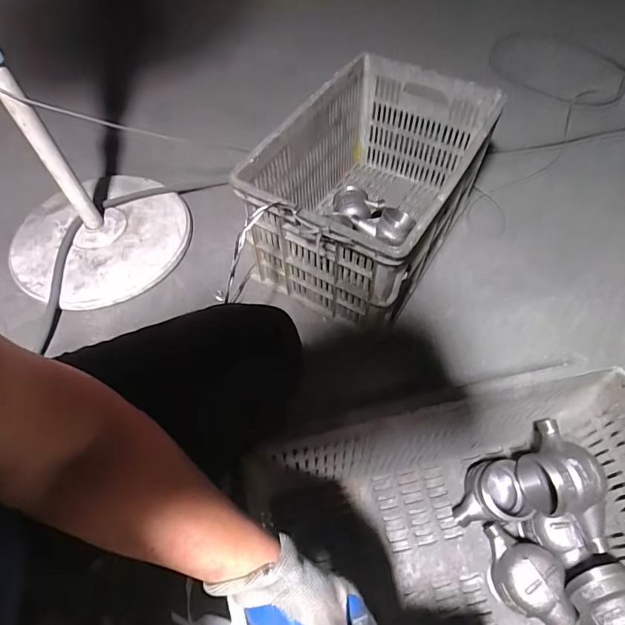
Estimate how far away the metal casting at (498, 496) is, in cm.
62.8
